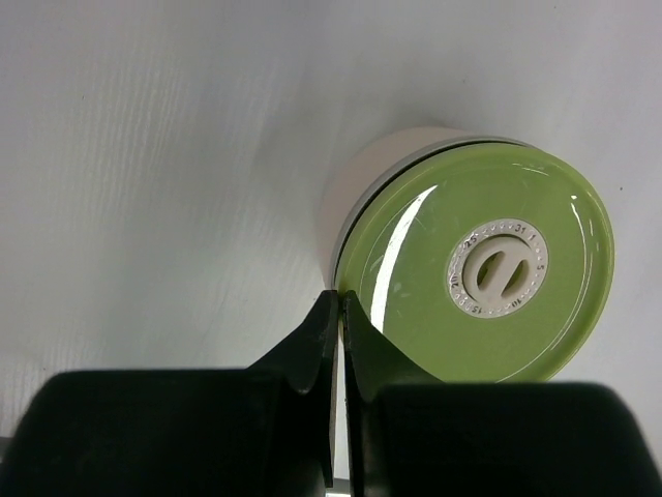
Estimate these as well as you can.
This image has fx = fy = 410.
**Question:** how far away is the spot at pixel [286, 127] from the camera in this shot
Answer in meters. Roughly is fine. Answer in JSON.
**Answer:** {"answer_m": 0.20}

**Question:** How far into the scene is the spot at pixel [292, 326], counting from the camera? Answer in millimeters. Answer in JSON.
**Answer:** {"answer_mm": 237}

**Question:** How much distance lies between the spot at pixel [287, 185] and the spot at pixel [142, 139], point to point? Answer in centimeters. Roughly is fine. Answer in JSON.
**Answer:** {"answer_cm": 7}

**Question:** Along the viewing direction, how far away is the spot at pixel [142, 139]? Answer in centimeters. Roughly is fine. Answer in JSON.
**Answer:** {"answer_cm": 19}

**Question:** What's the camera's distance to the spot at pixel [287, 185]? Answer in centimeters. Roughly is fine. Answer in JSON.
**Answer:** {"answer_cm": 21}

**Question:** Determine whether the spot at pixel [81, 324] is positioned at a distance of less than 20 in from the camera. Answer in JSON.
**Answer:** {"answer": true}

